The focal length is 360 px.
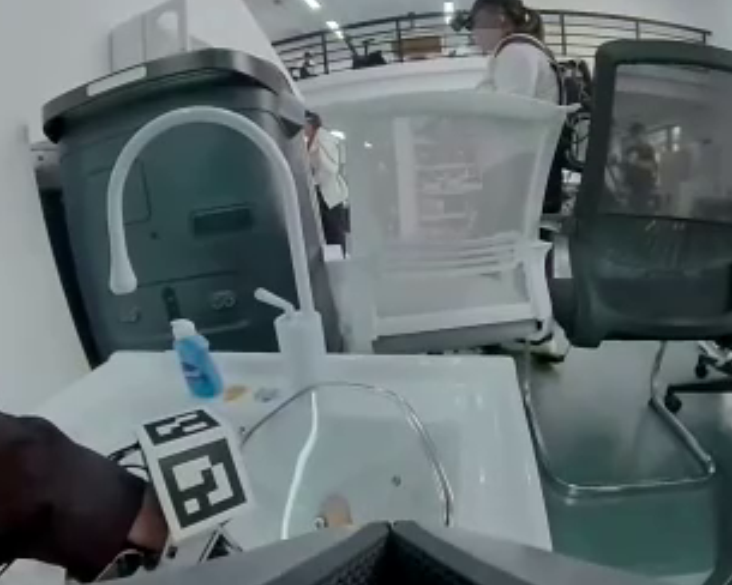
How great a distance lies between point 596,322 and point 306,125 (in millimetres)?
813

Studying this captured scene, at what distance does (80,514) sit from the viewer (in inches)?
7.04

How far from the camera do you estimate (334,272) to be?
84.3 cm

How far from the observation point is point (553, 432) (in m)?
0.992

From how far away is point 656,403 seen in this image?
3.234 ft

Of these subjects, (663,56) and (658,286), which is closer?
(663,56)

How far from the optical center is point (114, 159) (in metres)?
0.664

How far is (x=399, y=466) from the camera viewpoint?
0.393 m

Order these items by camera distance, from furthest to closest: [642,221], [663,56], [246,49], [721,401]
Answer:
[246,49] > [721,401] > [642,221] > [663,56]

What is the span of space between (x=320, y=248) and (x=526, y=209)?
0.542 meters

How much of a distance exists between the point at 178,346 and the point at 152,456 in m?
0.288

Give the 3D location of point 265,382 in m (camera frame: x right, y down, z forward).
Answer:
(-0.149, 0.130, 0.513)

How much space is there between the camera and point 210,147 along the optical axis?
2.217ft

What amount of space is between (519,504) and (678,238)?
0.756 meters

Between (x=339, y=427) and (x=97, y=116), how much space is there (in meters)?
0.773

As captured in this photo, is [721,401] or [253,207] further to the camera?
[721,401]

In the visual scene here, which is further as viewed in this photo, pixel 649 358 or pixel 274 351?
pixel 649 358

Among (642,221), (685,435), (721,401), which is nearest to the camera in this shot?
(642,221)

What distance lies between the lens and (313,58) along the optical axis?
5.100m

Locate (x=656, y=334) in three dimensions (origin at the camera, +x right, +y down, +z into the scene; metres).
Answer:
(0.626, 0.073, 0.642)

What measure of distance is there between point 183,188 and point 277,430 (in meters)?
0.524

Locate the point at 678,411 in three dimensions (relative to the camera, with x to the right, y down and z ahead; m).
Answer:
(1.074, 0.379, 0.945)

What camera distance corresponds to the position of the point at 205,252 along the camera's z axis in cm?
72.4
